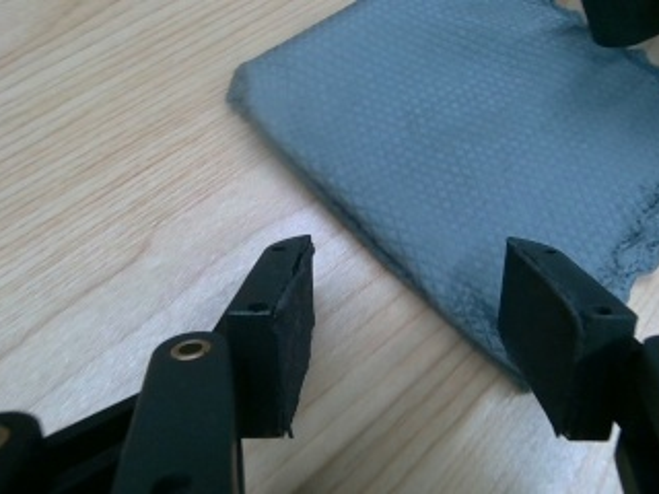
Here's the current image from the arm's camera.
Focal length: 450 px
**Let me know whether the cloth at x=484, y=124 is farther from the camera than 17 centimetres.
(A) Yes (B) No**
B

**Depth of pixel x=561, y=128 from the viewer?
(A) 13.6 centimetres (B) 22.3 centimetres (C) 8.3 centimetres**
A

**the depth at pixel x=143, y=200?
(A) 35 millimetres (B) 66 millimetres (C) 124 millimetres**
C

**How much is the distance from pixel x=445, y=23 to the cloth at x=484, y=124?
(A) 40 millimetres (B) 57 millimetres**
A

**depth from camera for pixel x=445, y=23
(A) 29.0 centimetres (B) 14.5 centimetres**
B

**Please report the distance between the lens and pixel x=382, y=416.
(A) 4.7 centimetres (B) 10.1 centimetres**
B

